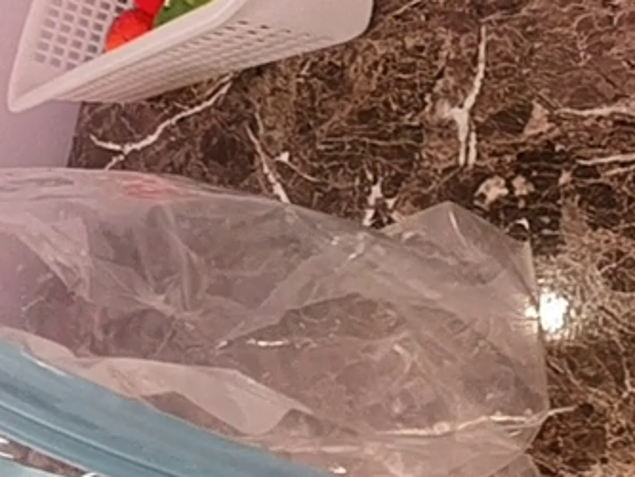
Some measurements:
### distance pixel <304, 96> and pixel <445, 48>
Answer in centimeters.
About 10.0 centimeters apart.

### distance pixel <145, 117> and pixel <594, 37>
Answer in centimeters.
About 37.5 centimeters apart.

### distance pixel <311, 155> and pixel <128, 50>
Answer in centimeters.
About 11.6 centimeters apart.

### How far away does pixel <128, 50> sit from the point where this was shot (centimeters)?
It's roughly 31.8 centimeters from the lens.

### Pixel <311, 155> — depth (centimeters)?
36.2 centimeters, roughly.

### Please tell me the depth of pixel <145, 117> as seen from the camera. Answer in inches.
I'd say 20.5 inches.

